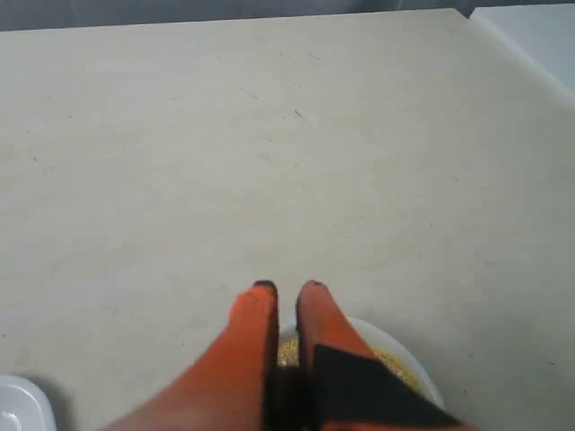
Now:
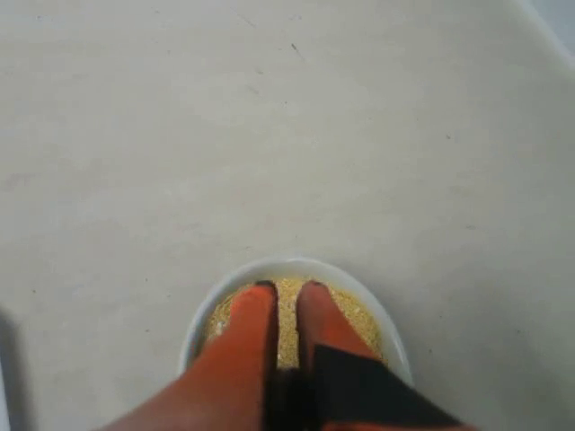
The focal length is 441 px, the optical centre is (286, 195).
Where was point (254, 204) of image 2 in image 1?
[276, 262]
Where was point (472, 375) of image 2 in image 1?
[508, 413]
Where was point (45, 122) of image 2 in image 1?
[83, 208]
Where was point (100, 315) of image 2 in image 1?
[142, 382]
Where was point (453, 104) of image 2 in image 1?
[454, 148]
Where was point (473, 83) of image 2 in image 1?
[471, 127]
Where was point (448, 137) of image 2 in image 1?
[454, 180]
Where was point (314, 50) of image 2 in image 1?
[318, 114]
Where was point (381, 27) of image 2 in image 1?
[377, 86]
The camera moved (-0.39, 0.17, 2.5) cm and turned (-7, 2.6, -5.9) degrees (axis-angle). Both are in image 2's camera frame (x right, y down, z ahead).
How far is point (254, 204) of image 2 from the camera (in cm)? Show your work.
In image 1: (276, 262)
Lens distortion: small
Corrected for the turn = (276, 262) rotated by (7, -2.6, 5.9) degrees = (252, 205)
Shift in x = 252 - 254 = -2 px, too small to triangulate
Depth ≈ 32.7 cm
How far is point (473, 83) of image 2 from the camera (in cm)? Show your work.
In image 1: (471, 127)
Lens distortion: small
Corrected for the turn = (471, 127) rotated by (7, -2.6, 5.9) degrees = (461, 91)
Shift in x = 461 - 473 = -12 px
Pixels from centre = 461 - 286 = 175 px
Depth = (focal length · move right - pixels from centre · move ahead) / shift = (441 · (-0.39) - 175 · 2.5) / (-12) = (-171.99 - 437.5) / (-12) = -609.49 / (-12) = 50.8 cm
